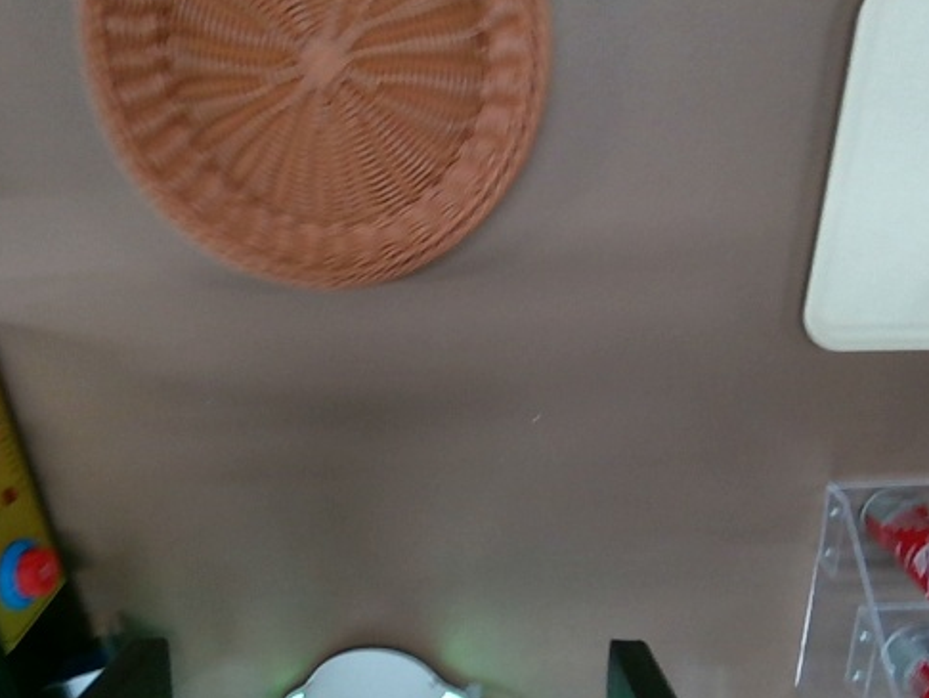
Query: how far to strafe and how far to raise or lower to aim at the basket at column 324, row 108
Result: 0.074 m left and 0.203 m up
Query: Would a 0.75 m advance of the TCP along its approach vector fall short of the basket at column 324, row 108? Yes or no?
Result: no
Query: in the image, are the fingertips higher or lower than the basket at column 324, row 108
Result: lower
